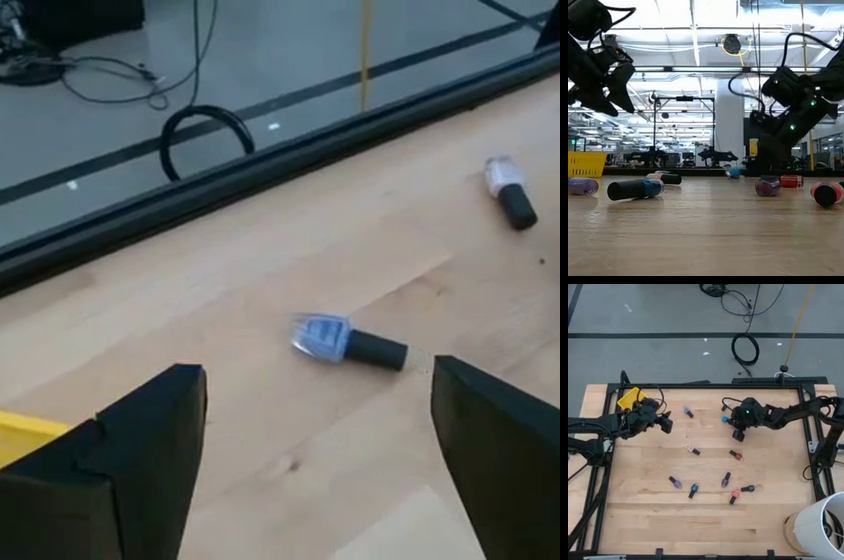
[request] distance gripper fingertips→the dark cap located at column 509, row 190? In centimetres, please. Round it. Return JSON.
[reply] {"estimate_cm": 29}
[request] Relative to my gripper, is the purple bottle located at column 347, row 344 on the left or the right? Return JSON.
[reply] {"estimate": "right"}
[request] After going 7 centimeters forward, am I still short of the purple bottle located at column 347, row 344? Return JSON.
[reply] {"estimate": true}
